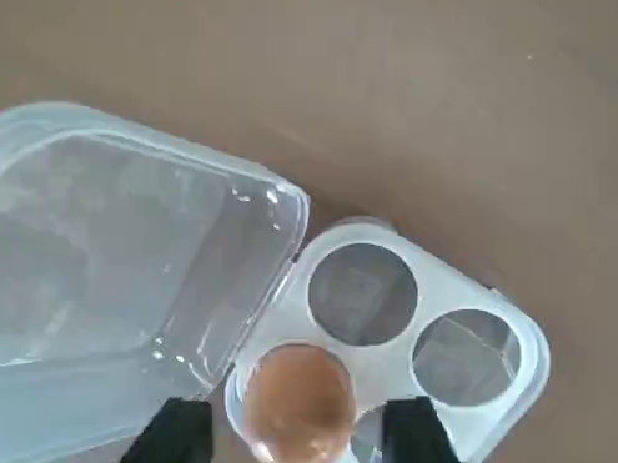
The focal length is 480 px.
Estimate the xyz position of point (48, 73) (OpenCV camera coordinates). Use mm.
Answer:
(-107, -65, 207)

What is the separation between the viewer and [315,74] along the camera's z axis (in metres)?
0.194

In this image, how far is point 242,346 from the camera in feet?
0.612

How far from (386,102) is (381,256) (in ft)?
0.200

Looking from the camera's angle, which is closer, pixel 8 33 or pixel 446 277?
pixel 446 277

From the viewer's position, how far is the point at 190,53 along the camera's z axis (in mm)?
198

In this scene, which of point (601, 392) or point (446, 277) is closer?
point (446, 277)

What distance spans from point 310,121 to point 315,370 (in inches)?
3.85

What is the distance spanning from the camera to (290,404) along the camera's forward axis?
0.165 m

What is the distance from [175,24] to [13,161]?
0.404ft

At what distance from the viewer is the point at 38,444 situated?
0.137m

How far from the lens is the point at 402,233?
20.2 cm

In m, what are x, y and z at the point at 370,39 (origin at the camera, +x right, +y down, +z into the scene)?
(0.024, -0.074, 0.189)

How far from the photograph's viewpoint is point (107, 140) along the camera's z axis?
0.109 metres

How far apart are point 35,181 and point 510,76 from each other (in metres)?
0.165

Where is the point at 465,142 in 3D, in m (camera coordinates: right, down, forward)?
(0.062, -0.035, 0.192)

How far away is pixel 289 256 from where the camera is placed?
0.585 ft

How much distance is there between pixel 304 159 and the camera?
7.91 inches

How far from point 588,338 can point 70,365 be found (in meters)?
0.203

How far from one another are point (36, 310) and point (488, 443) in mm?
164
